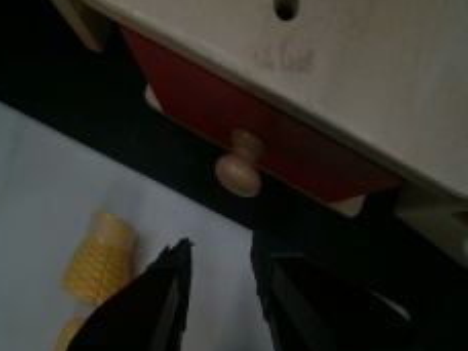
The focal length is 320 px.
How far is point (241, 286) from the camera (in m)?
0.21
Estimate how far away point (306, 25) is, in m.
0.12
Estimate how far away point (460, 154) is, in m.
0.11
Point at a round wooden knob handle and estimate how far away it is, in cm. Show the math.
Position in the image: (237, 171)
Edges: (218, 160), (255, 164)
Apparent size = sqrt((255 - 218)**2 + (164 - 160)**2) = 37 px
True size ~ 2.0 cm
Distance = focal length * true size / apparent size = 320 * 2.0 / 37 = 17.3 cm
